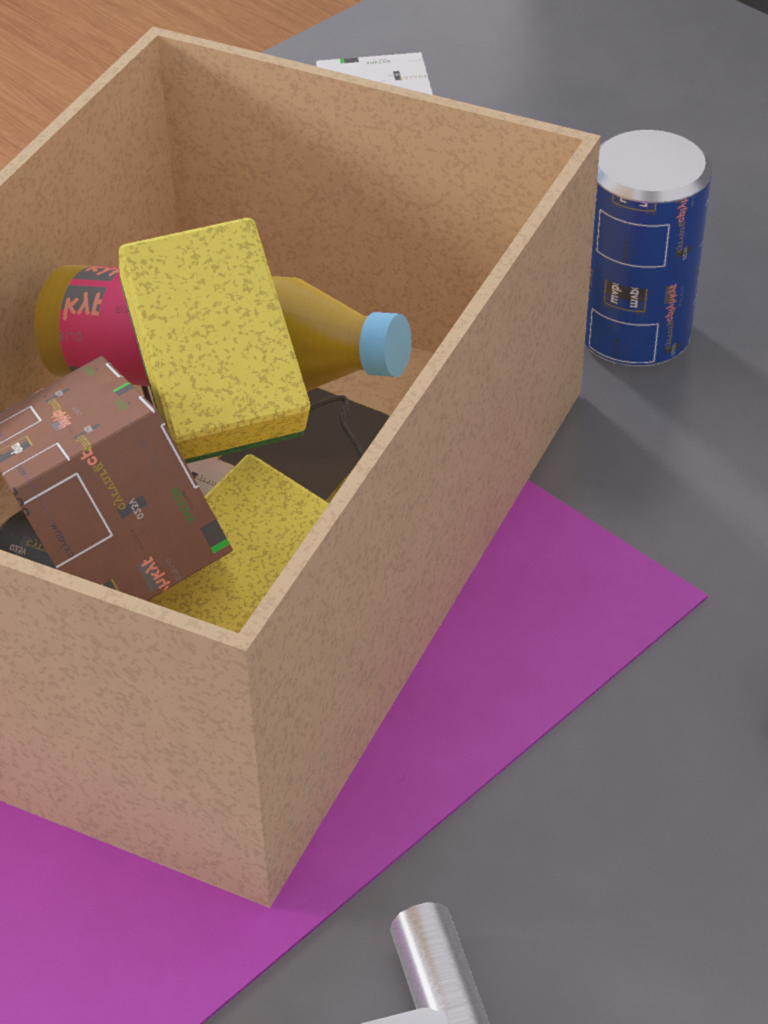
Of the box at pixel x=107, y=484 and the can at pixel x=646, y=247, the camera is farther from the can.
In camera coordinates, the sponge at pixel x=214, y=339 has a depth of 870 mm.
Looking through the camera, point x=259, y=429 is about 871 mm away.
